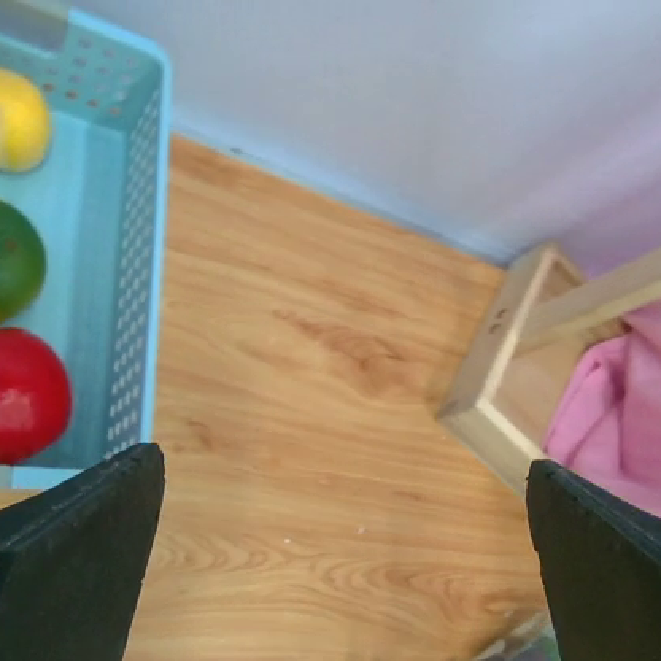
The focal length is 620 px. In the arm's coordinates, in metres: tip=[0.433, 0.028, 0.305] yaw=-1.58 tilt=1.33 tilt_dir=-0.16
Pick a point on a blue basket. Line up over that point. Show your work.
Blue basket: at (92, 202)
Spot straight below the gripper: (102, 574)
Offset right in the image ~ -0.052 m
Offset up in the image ~ 0.250 m
Image right, in the arm's axes = (cos(yaw), sin(yaw)) = (cos(-1.58), sin(-1.58)) = (-0.009, -1.000)
Image up, in the arm's axes = (-sin(yaw), cos(yaw)) = (1.000, -0.009)
Move = offset right * image right + offset up * image up = -0.052 * (-0.009, -1.000) + 0.250 * (1.000, -0.009) = (0.250, 0.050) m
New position = tip + move = (0.433, 0.028) + (0.250, 0.050) = (0.683, 0.078) m
Length of the move = sqrt(0.250**2 + 0.050**2) = 0.255 m
Lined up to begin with (within 0.02 m)? 0.255 >= 0.02, so no
